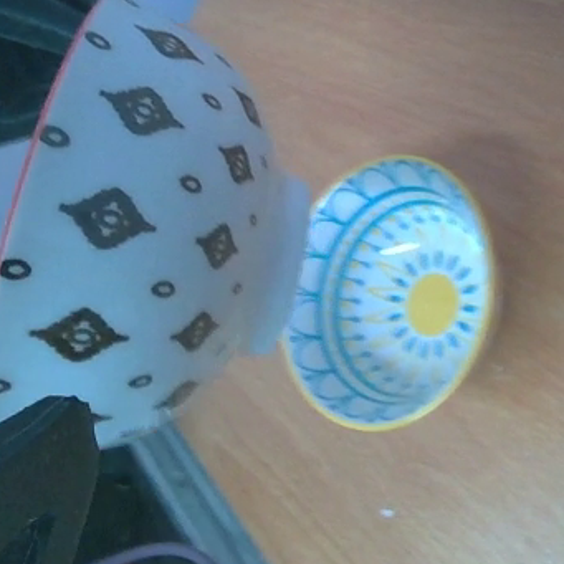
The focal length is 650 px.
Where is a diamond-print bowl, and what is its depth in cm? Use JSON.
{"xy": [149, 257], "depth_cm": 11.9}
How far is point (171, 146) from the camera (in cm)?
12.3
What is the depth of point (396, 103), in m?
0.390
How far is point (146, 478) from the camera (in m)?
0.444
